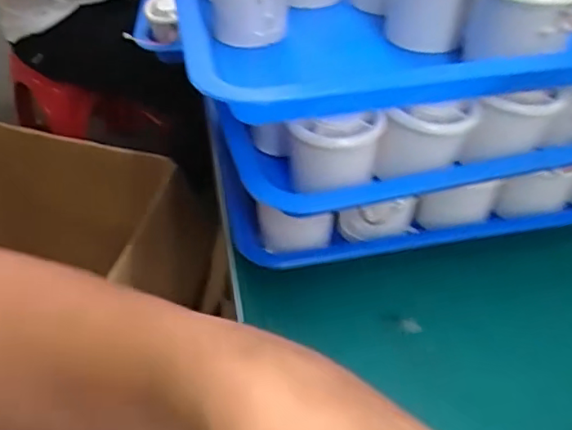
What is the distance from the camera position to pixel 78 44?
100.1 centimetres

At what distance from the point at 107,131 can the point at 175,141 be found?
0.545 ft

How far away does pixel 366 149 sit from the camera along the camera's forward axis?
1.094 ft

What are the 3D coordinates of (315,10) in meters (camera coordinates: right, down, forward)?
(0.023, -0.158, 0.423)

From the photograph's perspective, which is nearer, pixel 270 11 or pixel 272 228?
pixel 270 11

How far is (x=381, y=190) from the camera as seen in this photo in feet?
1.068

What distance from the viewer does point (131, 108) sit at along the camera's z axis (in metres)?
1.114

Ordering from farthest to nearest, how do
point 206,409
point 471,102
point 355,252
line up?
point 355,252 > point 471,102 > point 206,409

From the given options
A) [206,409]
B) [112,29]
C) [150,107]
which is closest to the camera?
[206,409]

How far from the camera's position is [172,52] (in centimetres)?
55.8

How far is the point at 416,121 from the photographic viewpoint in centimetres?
32.8

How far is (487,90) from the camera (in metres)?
0.324

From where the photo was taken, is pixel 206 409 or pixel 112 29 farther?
pixel 112 29

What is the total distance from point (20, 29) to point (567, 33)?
98.3 cm

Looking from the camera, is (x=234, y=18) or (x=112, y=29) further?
(x=112, y=29)

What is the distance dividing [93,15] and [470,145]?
0.879 m

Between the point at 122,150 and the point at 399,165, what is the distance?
0.715m

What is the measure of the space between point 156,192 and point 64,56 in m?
0.334

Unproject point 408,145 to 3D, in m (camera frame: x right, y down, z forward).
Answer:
(0.072, -0.042, 0.340)

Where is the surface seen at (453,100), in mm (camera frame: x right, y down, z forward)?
(97, -68, 332)

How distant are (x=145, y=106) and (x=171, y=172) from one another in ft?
0.736

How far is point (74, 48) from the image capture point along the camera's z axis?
3.300ft

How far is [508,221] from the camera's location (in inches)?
15.88
